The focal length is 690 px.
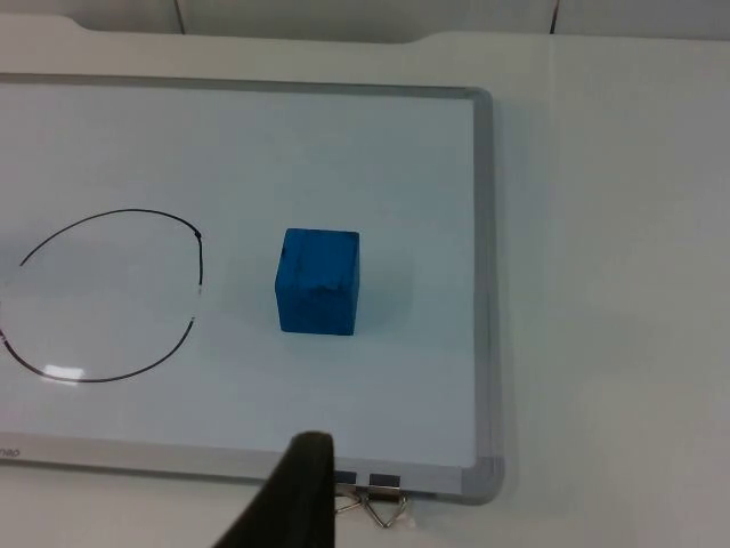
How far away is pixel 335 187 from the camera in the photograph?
54.6 centimetres

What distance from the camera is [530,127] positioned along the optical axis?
0.593 metres

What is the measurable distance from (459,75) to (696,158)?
218 millimetres

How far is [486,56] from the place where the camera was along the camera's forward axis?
66.2 cm

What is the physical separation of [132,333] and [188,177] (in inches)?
6.08

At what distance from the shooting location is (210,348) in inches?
17.89

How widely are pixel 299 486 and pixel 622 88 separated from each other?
2.007 ft

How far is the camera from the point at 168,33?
75.8 centimetres

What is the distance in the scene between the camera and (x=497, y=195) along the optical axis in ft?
1.775

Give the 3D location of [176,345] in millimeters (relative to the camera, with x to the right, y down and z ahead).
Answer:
(-123, 34, 458)

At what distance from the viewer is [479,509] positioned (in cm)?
38.4

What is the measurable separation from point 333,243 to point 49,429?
205 mm

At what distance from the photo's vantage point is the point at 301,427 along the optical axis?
415mm

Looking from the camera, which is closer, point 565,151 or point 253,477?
point 253,477

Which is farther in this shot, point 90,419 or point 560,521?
point 90,419

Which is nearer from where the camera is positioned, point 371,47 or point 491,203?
point 491,203

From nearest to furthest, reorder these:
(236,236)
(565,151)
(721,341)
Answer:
(721,341)
(236,236)
(565,151)

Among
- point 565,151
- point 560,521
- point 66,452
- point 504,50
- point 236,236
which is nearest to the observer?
point 560,521

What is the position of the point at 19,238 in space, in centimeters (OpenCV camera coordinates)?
(-25.8, -4.2, 52.7)

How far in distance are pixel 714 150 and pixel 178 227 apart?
428mm

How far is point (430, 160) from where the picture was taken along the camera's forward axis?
56.2cm

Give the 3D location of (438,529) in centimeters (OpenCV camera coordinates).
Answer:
(4.0, 12.7, 37.8)

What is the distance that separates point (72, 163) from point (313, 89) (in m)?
0.215
